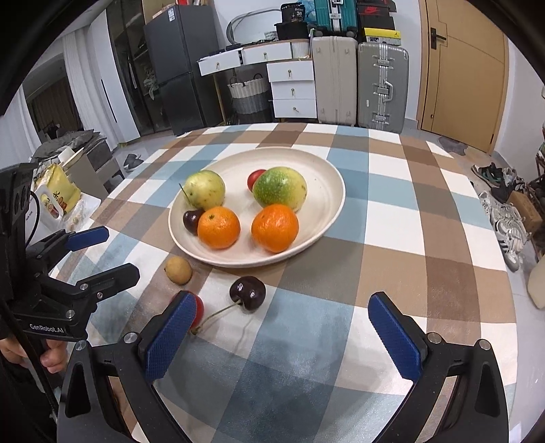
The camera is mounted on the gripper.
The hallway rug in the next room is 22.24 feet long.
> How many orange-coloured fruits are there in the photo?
There are two orange-coloured fruits.
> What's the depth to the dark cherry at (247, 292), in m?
0.176
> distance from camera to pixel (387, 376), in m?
0.130
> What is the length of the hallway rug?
The hallway rug is 22.24 feet long.
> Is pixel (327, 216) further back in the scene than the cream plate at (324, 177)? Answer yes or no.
No.
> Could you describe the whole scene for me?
A table with a checked cloth holds a round, pale plate of colourful fruit, with a few small pieces lying beside it. Black gripper parts with blue tips reach in from the edges of the view. Behind the table are suitcases, white drawers, a dark fridge and a wooden door, with shoes on the floor to the right.
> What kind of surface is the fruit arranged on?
A table with a checked cloth
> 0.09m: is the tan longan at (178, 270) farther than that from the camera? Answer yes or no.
Yes.
